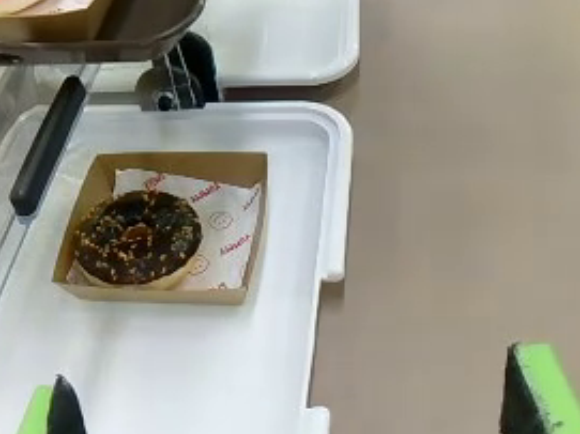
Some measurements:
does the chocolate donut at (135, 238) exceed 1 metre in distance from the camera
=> no
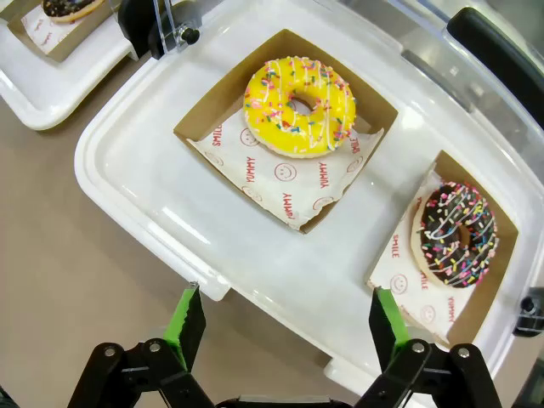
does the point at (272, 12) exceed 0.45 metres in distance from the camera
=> no
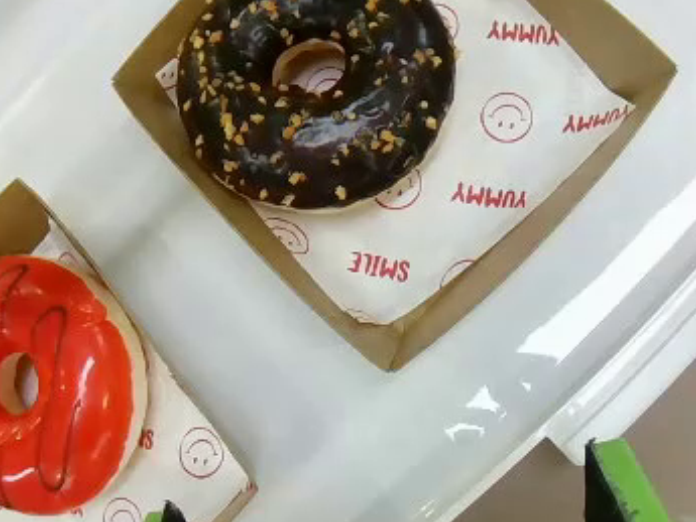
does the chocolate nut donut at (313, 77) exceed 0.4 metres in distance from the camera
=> no
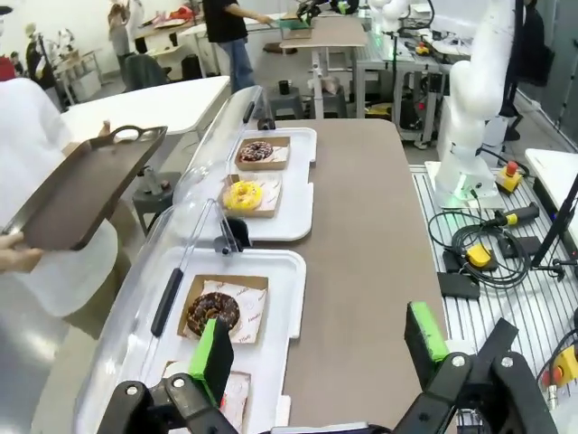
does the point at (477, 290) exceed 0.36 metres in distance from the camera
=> yes
